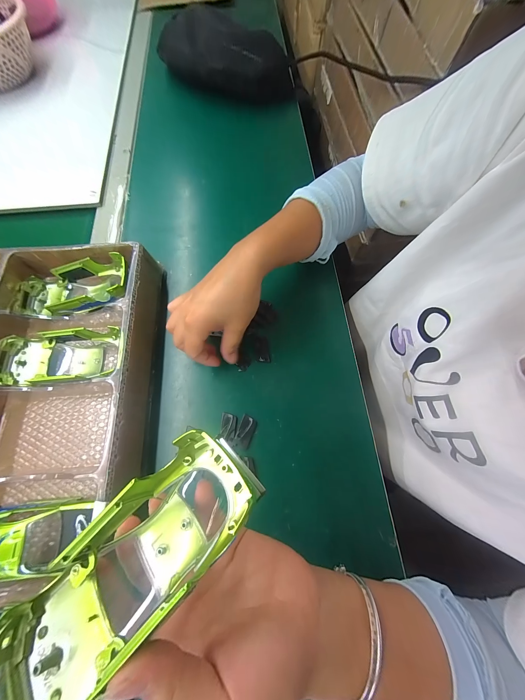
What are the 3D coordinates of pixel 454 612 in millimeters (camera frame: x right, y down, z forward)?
(144, 196, 176)

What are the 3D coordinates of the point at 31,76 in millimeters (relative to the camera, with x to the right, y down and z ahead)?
(-441, -521, 447)

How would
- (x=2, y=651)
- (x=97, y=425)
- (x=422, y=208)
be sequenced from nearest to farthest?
(x=2, y=651)
(x=422, y=208)
(x=97, y=425)

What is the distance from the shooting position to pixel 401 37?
0.304 m

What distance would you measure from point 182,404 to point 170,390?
0.073ft

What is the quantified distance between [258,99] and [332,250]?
0.381 m

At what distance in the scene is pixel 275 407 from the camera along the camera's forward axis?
26.5cm

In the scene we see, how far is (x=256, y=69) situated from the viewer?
0.407 metres

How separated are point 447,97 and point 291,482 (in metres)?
0.349

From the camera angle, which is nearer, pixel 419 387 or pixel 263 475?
pixel 419 387

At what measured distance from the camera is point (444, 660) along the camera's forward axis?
14.9 cm

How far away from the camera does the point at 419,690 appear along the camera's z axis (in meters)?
0.136

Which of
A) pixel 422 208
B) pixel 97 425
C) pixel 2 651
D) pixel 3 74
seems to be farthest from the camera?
pixel 3 74

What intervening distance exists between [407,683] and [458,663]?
48 mm

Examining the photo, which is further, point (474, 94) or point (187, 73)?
point (187, 73)

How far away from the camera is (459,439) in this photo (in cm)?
19.2

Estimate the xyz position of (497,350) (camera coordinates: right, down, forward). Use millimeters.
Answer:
(176, 0, 176)

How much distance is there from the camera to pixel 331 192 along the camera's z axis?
0.825ft

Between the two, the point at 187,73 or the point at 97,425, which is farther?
the point at 187,73

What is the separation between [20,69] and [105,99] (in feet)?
0.493

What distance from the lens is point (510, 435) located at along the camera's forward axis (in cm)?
16.7

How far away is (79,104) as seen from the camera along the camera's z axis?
50.8 centimetres

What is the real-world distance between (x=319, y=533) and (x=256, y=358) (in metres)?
0.186
